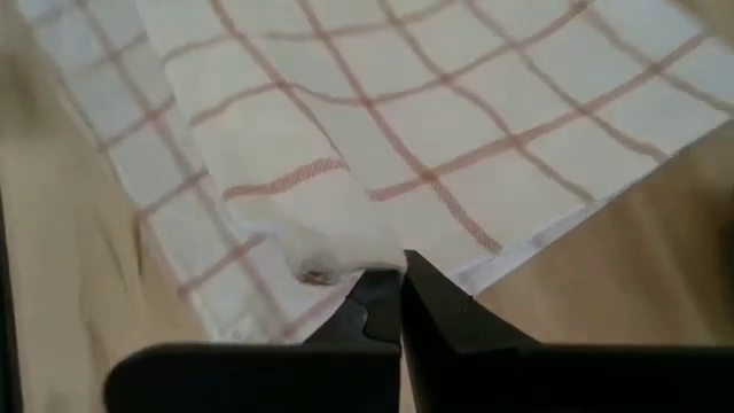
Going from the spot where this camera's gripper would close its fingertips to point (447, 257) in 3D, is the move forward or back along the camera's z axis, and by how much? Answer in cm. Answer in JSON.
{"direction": "forward", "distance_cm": 13.4}

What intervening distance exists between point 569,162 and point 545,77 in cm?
6.4

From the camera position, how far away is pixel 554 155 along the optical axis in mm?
252

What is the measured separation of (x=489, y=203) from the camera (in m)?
0.249

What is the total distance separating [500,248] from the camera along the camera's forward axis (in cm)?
24.4

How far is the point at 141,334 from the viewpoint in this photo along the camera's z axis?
26.1 centimetres

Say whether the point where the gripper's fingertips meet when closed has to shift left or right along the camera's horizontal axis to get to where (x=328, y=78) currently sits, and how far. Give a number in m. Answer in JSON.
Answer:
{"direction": "left", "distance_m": 0.037}

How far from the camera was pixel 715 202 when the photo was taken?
239 mm

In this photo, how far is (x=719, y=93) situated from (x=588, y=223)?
0.124 metres

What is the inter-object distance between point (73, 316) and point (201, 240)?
111 mm

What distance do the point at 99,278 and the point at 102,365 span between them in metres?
0.062

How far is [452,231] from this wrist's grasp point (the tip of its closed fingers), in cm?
14.5

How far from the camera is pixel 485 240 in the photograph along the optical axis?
245 millimetres

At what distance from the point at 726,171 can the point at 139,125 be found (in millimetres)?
412

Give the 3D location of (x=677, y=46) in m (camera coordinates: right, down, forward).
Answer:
(0.216, -0.111, 0.255)

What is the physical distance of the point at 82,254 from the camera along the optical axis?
10.78 inches

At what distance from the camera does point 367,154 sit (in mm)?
259

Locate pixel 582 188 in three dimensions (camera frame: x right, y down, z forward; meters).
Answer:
(0.144, -0.012, 0.247)

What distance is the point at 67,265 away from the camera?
0.274m

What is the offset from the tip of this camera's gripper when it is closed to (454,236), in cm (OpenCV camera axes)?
(4.8, 0.1, 13.6)

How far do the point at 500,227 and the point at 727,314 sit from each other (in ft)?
0.486

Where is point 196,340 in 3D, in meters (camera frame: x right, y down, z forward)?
(-0.117, 0.092, 0.256)
